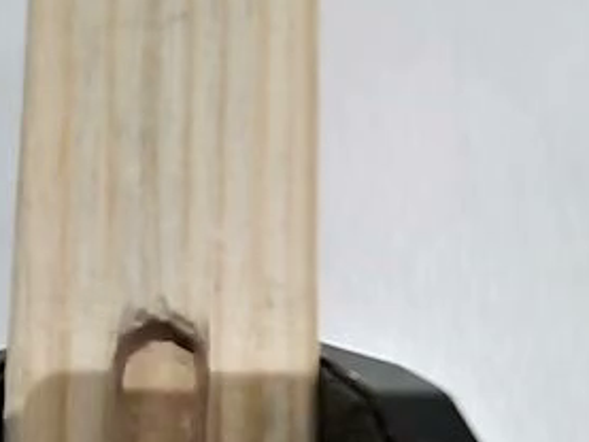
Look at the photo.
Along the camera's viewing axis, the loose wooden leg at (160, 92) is 0.092 m out.
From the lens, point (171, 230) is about 0.085 m away.
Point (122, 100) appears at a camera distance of 0.091 m.
